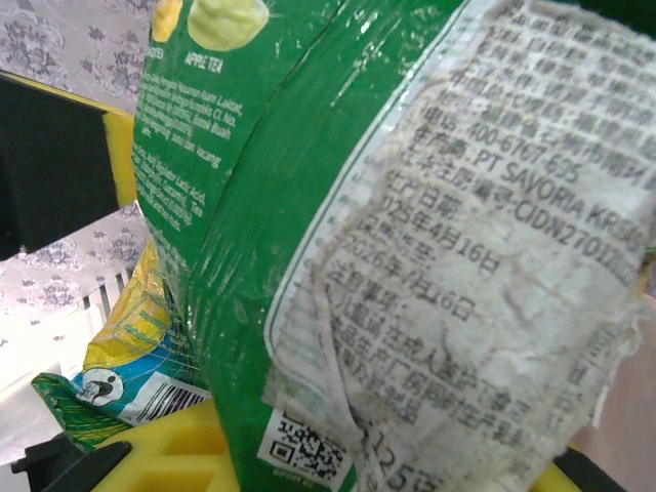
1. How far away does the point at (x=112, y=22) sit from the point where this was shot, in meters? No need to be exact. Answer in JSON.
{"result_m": 0.39}
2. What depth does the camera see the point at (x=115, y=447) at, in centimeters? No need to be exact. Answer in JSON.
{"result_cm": 6}
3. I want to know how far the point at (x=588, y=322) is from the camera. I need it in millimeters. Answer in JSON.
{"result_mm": 46}
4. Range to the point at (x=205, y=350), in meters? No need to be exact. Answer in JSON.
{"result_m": 0.06}
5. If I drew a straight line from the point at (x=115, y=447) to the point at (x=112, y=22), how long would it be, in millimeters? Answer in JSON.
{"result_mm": 450}
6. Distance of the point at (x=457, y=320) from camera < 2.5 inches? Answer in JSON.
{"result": true}
